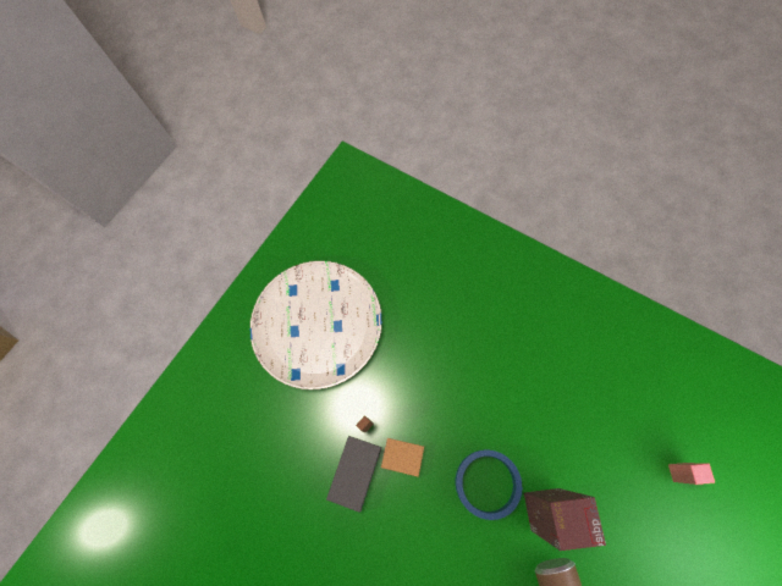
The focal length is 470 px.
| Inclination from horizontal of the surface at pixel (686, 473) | 89 deg |
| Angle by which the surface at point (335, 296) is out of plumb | 90 deg |
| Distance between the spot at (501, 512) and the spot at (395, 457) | 16.6 cm |
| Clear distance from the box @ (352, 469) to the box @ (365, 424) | 1.1 cm |
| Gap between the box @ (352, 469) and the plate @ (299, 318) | 7.9 cm |
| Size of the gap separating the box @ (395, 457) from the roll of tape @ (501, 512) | 5.4 cm |
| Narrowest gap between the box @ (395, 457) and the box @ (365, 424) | 3.0 cm |
